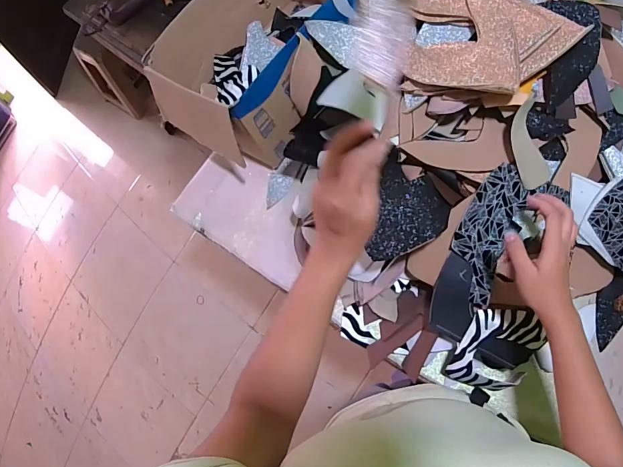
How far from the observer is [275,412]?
36.6 centimetres

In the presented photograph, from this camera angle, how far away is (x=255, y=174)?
2.255 feet

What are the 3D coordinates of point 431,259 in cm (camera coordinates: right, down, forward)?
(15.6, 3.4, 51.9)

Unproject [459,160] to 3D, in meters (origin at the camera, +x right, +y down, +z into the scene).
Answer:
(0.189, -0.095, 0.498)

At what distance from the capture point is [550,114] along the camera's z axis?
0.455 metres

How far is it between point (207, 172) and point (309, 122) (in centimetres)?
21.4

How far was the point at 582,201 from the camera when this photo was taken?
0.468m

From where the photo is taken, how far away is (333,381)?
1.305m

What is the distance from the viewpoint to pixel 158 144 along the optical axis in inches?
63.99

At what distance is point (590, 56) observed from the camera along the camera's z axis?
17.21 inches

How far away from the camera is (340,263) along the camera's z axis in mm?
391

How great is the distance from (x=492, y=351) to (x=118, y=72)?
5.221 ft

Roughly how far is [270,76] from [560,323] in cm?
47.6

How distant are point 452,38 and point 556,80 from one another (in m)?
0.166

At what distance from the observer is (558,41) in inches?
16.64

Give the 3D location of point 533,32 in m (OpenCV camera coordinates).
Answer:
(0.283, -0.273, 0.442)
